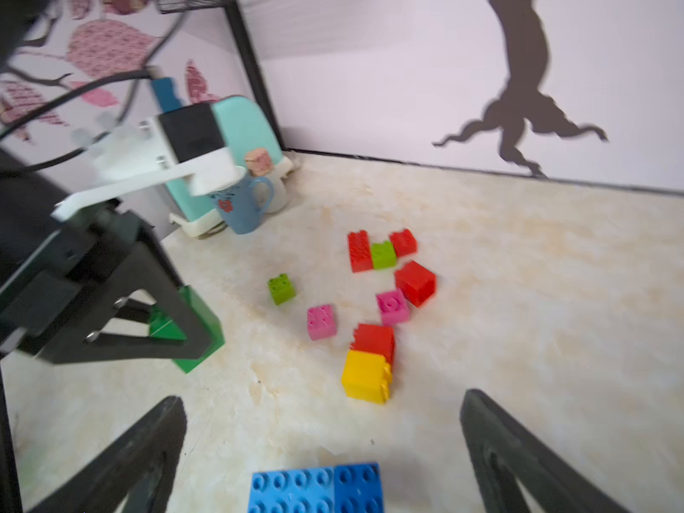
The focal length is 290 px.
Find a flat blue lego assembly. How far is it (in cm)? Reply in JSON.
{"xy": [313, 486], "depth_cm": 20.3}
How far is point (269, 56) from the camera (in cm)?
71.0
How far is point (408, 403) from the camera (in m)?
0.28
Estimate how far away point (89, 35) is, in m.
0.51
